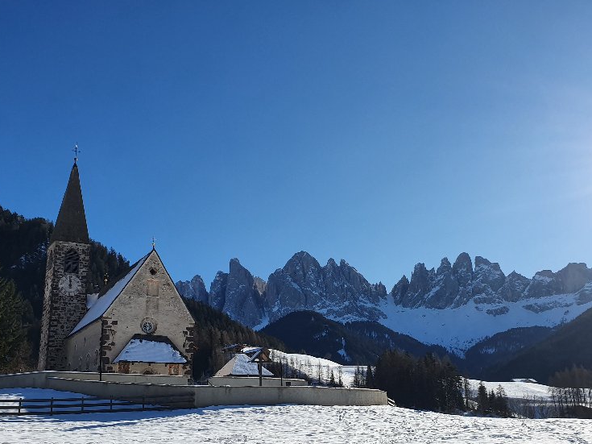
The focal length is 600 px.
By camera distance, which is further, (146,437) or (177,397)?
(177,397)

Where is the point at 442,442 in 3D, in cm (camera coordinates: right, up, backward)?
(497, -748, -2015)

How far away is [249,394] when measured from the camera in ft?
96.4

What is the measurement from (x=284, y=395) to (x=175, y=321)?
1874 centimetres

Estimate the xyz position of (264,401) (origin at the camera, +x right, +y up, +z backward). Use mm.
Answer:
(-1516, -8782, -29677)

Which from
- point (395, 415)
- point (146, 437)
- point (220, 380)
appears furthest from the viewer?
point (220, 380)

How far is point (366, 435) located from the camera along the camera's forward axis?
2135cm

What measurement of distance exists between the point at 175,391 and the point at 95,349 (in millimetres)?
20144

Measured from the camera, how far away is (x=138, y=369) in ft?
142

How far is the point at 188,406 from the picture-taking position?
27.8 m

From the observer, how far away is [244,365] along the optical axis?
45039 mm

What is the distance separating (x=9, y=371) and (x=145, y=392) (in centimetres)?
3538

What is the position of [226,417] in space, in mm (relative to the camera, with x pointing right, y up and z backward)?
(-2841, -8050, -25166)

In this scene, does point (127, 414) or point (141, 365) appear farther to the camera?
point (141, 365)

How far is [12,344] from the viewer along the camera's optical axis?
6273cm

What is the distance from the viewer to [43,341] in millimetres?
54072

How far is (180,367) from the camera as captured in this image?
4396 cm

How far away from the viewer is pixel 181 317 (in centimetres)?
4727

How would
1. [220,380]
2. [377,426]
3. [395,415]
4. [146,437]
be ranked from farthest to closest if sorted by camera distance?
[220,380] → [395,415] → [377,426] → [146,437]

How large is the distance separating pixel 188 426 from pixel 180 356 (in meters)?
22.1

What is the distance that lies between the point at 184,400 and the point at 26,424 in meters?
6.99

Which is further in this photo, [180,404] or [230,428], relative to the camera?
[180,404]

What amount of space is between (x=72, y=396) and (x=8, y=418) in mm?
6030
